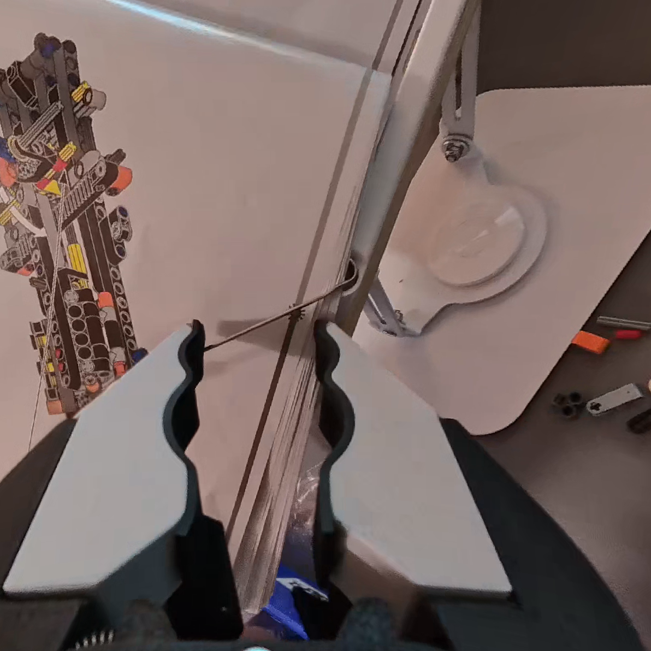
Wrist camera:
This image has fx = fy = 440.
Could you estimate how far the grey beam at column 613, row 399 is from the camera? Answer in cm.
24.7 centimetres
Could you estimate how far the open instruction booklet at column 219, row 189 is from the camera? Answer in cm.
14.3 centimetres
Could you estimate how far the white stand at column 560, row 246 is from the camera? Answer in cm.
29.9 centimetres
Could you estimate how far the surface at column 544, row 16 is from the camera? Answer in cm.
37.2 centimetres
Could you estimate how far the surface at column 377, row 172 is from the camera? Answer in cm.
15.7 centimetres
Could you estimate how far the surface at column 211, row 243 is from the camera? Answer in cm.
14.5 centimetres
